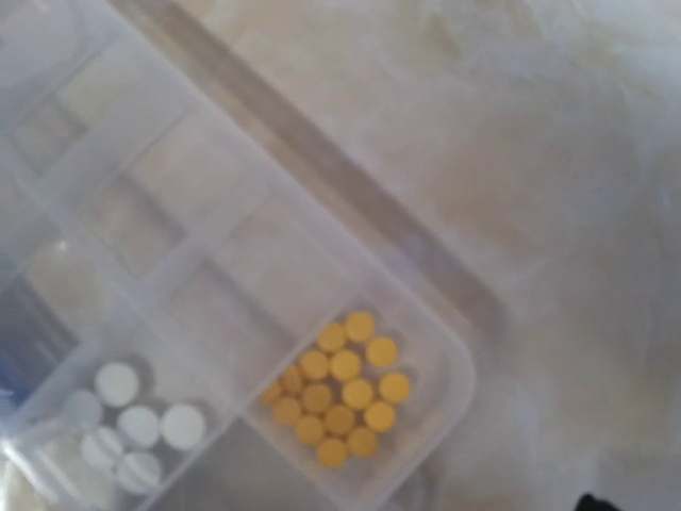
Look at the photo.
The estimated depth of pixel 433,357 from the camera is 10.7 cm.
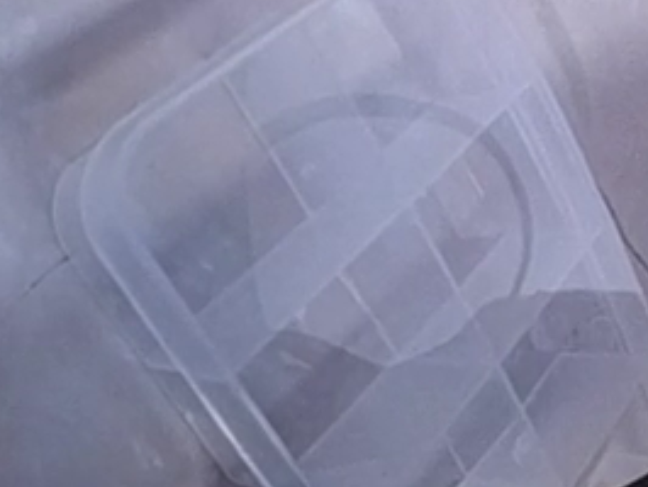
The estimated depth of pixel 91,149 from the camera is 9.9 cm.
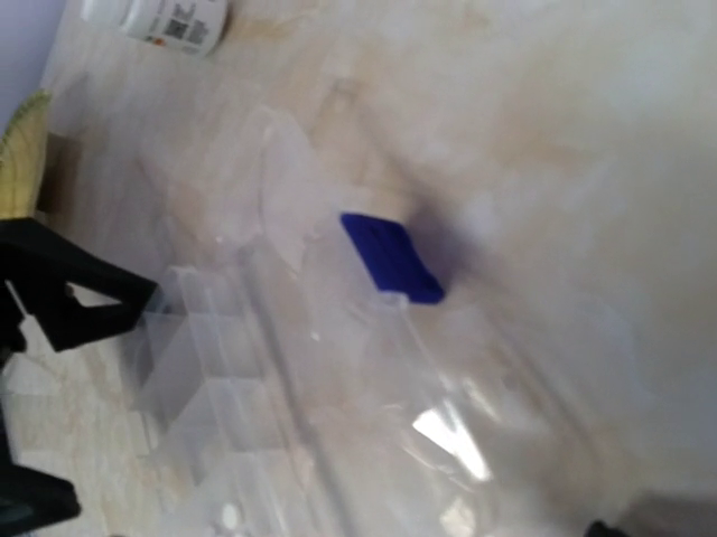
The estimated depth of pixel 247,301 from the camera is 19.5 cm.
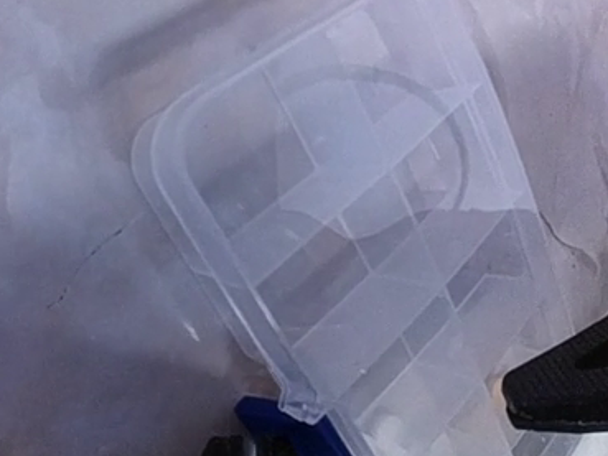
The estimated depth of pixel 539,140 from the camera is 15.6 cm.
